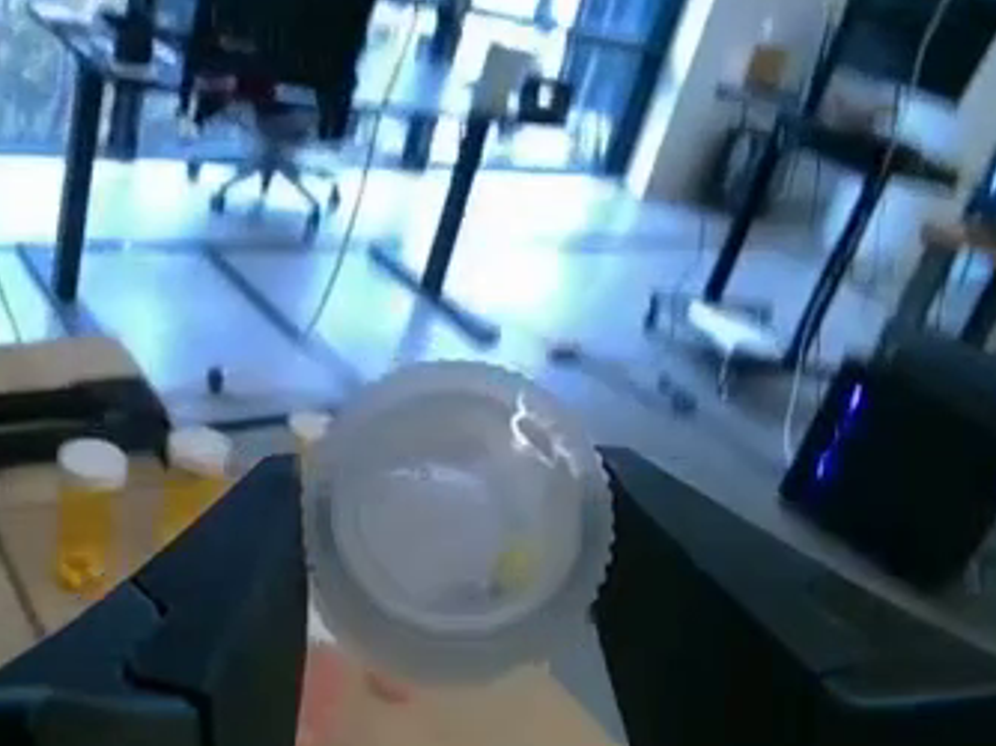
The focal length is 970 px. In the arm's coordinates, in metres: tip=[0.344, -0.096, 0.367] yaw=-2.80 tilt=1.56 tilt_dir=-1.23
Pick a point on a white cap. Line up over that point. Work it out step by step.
White cap: pixel (93, 464)
Spot straight below the gripper: (454, 493)
Gap right in the image ≈ -0.084 m
Gap up in the image ≈ 0.250 m
Image right, in the arm's axes = (cos(yaw), sin(yaw)) = (cos(-2.80), sin(-2.80)) = (-0.942, -0.335)
Image up, in the arm's axes = (-sin(yaw), cos(yaw)) = (0.335, -0.942)
Move = gap right × image right + gap up × image up = -0.084 × (-0.942, -0.335) + 0.250 × (0.335, -0.942) = (0.163, -0.207) m
Goal = tip + move = (0.344, -0.096) + (0.163, -0.207) = (0.507, -0.303) m
Length of the move = √(0.163² + (-0.207)²) = 0.263 m
Lined up to begin with (within 0.02 m)? 0.263 ≥ 0.02, so no
